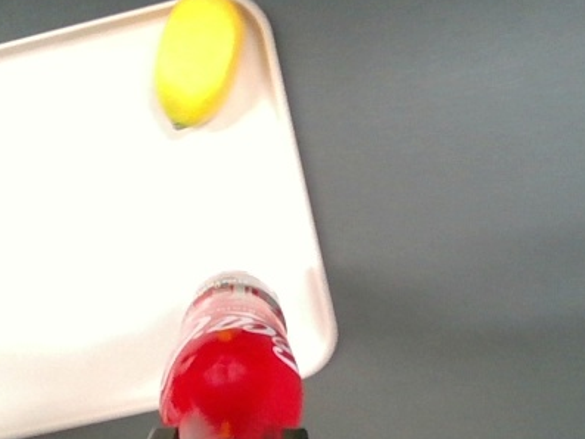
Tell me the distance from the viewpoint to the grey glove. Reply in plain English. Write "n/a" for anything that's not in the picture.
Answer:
n/a
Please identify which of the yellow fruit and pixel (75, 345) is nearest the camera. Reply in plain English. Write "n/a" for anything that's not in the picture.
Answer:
Comparing how far the yellow fruit and pixel (75, 345) are from the camera, the nearer is the yellow fruit.
